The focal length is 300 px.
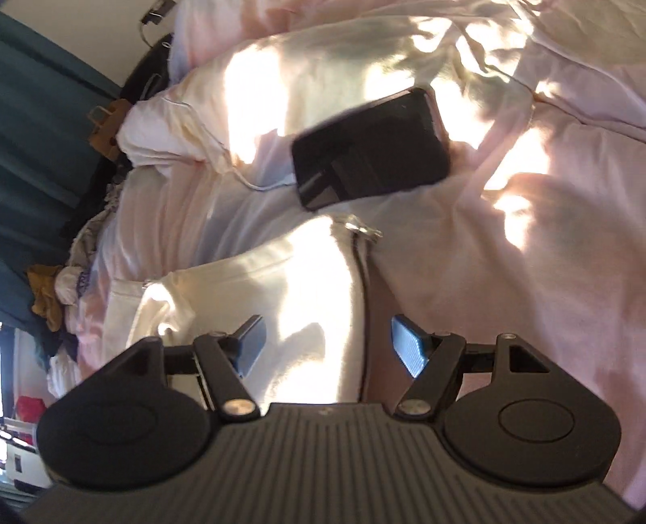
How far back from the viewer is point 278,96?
0.829 feet

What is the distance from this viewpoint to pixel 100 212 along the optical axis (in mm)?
1003

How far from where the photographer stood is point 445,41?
19.0 centimetres

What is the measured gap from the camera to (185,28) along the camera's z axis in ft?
1.30

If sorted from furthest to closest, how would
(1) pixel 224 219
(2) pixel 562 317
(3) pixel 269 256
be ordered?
1. (1) pixel 224 219
2. (3) pixel 269 256
3. (2) pixel 562 317

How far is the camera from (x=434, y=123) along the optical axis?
0.622 ft

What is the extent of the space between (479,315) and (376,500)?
0.455 feet

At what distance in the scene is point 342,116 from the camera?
9.27 inches

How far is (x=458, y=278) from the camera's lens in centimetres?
16.4

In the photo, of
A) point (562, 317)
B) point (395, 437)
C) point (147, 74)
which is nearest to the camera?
point (395, 437)

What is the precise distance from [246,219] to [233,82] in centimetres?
15.0

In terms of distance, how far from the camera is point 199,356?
77 mm

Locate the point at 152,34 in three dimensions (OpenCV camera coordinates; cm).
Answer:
(-82.0, -100.8, 93.4)

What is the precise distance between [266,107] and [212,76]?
4.19 inches

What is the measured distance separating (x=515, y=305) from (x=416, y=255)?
0.07 metres

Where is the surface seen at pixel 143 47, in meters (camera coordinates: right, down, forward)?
(-0.917, -1.007, 1.011)

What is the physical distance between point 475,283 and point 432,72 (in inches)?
6.13

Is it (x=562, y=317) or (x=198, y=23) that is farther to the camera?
(x=198, y=23)

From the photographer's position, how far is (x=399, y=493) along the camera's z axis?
0.03 m

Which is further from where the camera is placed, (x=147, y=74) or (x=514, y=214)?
(x=147, y=74)

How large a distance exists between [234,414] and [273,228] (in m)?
0.24

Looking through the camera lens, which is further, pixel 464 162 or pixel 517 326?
pixel 464 162

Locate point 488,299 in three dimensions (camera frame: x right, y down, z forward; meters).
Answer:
(0.090, 0.027, 0.150)
